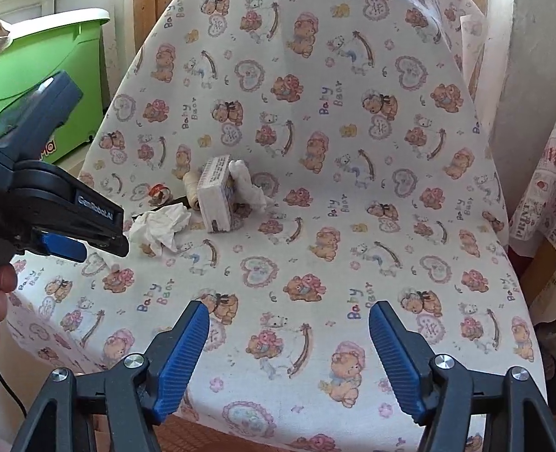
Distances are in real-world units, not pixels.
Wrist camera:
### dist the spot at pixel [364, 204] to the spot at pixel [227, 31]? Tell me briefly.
About 250 millimeters, straight-line.

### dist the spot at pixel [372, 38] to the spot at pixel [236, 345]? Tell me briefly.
About 292 millimeters, straight-line.

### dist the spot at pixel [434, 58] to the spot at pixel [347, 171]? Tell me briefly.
About 162 millimeters, straight-line.

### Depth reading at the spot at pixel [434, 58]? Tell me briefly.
Approximately 205 millimeters.

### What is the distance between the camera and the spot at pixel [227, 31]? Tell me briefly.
Approximately 246 millimeters.

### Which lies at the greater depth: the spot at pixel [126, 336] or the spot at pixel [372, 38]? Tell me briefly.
The spot at pixel [372, 38], by depth.

